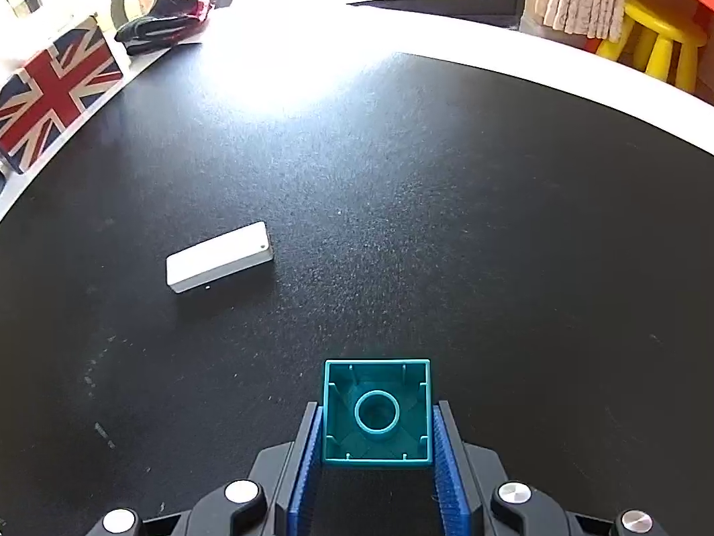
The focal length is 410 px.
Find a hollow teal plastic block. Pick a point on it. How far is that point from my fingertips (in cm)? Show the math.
Where the fingertips would meet: at (377, 427), depth ~ 12.9 cm
Hollow teal plastic block: at (376, 404), depth ~ 12.0 cm
Forward = object depth - fingertip depth = 12.0 - 12.9 = -0.9 cm
Right of the fingertips ~ -0.1 cm
Down from the fingertips ~ -1.0 cm
Total distance = sqrt(forward**2 + right**2 + down**2) = sqrt((-0.9)**2 + (-0.1)**2 + (-1.0)**2) = 1.3 cm
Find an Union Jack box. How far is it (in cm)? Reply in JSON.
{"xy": [78, 80], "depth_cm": 30.3}
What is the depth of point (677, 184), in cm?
20.7
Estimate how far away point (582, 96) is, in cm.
25.2
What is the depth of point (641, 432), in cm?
14.6
